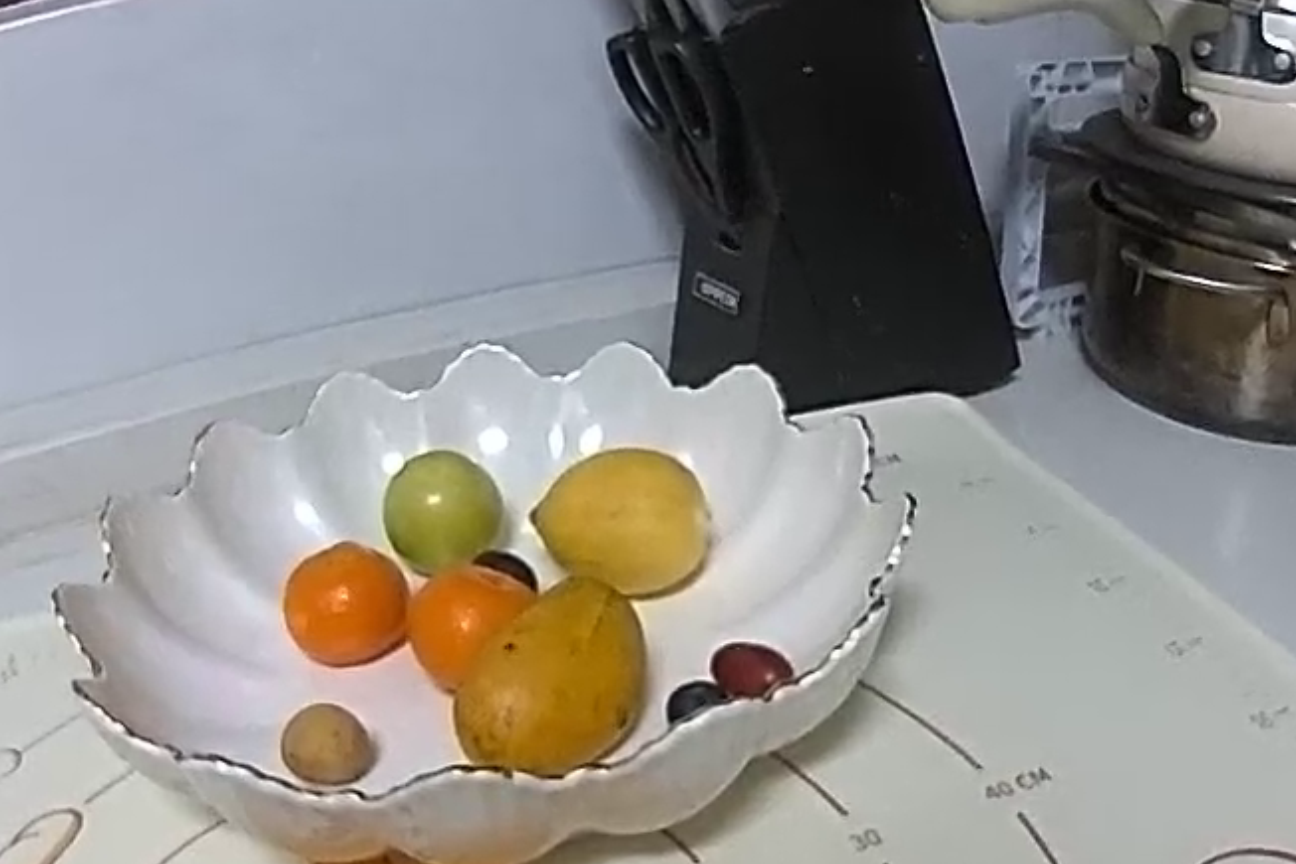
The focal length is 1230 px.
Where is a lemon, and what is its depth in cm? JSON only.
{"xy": [623, 519], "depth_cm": 43.8}
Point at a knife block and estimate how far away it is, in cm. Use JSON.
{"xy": [831, 201], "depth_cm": 53.6}
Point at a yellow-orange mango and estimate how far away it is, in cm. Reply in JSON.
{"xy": [553, 678], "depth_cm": 36.5}
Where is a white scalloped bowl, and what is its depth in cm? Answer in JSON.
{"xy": [185, 519], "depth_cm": 45.0}
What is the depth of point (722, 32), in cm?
48.0
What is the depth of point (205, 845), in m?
0.374
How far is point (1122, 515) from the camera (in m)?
0.528
